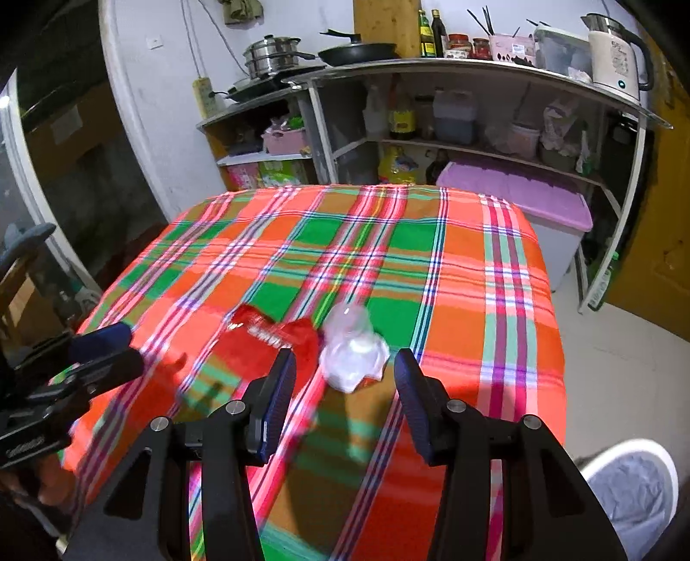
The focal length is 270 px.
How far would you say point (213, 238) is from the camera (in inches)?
13.74

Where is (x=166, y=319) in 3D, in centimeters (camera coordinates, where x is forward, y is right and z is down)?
(24.1, -19.2, 3.2)

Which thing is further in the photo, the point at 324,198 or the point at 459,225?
the point at 324,198

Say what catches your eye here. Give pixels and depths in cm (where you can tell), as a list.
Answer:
- wrapper (267,341): 20.1 cm
- cup (353,350): 16.0 cm
- trash bin (629,479)
- purple-lidded bin (517,194): 65.0 cm

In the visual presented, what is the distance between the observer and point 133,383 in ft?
0.62

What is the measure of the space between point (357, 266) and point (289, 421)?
0.487 feet

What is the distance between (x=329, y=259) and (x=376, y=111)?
3.102ft

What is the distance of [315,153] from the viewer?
2.847 feet

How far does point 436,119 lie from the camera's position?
80.7 centimetres

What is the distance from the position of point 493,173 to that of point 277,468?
0.99 metres

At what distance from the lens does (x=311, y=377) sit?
174 millimetres

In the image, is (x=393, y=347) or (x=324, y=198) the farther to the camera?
(x=324, y=198)

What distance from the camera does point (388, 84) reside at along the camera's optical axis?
2.609 feet

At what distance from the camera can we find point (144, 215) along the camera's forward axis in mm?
2034

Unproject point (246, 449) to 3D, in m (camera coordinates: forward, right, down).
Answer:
(0.063, -0.028, 0.046)

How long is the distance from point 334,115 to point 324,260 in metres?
0.84

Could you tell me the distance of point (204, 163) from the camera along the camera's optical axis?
1.15 metres

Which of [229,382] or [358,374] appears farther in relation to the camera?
[229,382]
